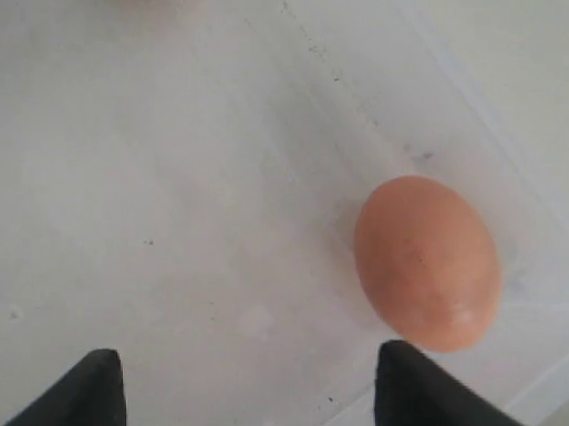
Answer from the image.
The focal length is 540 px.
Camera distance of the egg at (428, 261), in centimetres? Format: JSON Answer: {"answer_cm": 16.5}
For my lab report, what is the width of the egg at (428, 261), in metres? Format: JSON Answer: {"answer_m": 0.046}
